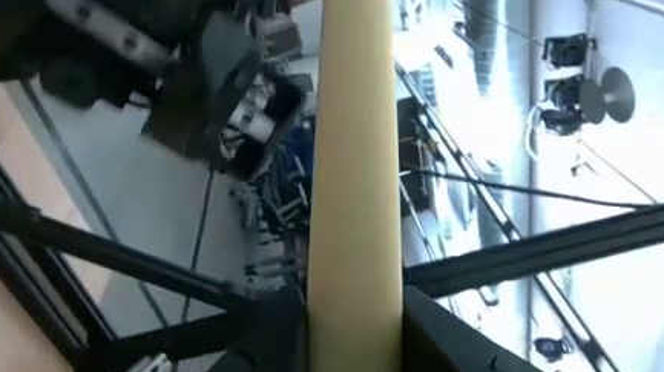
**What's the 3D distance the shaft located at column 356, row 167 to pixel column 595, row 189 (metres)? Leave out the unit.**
4.16

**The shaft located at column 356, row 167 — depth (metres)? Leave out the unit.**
0.10

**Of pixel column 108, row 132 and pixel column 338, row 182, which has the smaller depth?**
pixel column 338, row 182

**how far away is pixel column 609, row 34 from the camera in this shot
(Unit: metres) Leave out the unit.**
3.58

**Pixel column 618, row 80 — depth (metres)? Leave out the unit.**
2.38

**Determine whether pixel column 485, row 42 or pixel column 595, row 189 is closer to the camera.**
pixel column 595, row 189

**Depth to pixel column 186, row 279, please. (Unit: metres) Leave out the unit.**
0.48

